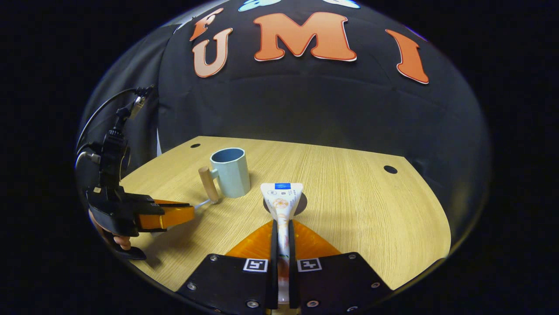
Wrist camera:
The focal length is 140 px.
What's the z-distance of point (x=304, y=220) from the camera?
22.7 cm
What's the z-distance of point (x=223, y=98) from the camera?
53.5 cm
What's the z-distance of point (x=312, y=165) from the camera?
40.2 cm
